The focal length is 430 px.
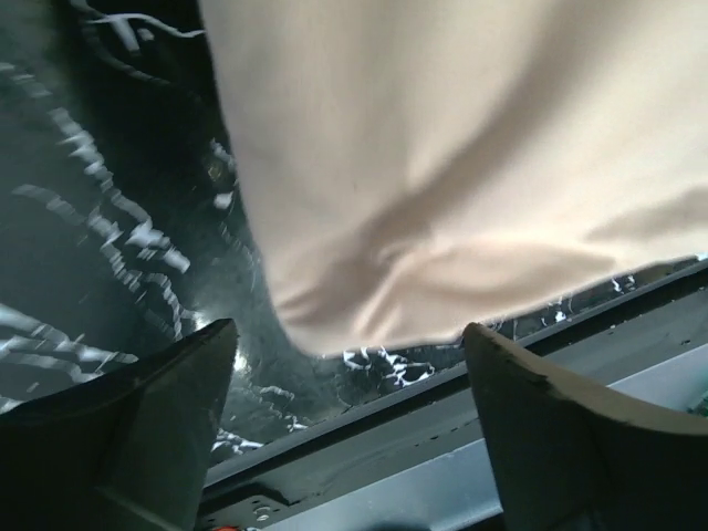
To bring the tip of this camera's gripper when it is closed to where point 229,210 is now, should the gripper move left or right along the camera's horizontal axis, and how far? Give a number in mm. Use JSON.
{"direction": "left", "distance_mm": 43}

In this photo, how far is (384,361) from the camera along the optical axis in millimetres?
265

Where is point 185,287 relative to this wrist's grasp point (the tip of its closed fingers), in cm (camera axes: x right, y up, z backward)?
(-6.7, 1.2, -2.5)

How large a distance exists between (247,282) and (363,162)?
0.080 m

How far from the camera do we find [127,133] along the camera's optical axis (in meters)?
0.125

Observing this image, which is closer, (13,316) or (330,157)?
(330,157)

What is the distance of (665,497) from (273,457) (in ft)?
1.029

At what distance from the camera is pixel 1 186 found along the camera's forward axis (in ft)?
0.411

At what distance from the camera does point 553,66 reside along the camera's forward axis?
0.117m

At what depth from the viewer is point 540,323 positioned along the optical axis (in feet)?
0.954

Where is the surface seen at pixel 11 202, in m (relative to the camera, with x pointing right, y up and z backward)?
(-0.104, 0.020, -0.129)

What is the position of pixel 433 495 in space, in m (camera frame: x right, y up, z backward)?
(0.097, -0.282, -0.536)

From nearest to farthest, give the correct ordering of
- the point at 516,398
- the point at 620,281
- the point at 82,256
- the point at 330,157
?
the point at 516,398, the point at 330,157, the point at 82,256, the point at 620,281

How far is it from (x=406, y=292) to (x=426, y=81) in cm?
8.8

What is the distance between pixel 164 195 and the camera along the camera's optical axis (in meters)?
0.142

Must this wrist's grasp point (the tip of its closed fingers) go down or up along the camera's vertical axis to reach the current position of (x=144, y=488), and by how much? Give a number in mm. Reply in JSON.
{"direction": "down", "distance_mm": 23}

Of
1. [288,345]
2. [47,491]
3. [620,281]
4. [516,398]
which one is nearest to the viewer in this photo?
[47,491]

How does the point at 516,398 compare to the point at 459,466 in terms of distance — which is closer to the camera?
the point at 516,398

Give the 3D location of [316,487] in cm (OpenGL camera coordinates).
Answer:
(-3.5, -19.7, -38.7)

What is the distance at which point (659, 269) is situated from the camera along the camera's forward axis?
0.931ft

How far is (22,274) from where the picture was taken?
0.148 m

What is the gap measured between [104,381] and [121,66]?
81 mm

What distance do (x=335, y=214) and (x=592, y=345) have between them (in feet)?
0.934

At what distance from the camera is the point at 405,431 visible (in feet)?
1.159

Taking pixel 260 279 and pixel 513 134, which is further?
pixel 260 279

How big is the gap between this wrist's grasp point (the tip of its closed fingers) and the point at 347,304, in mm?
26

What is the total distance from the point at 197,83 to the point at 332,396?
0.688 ft
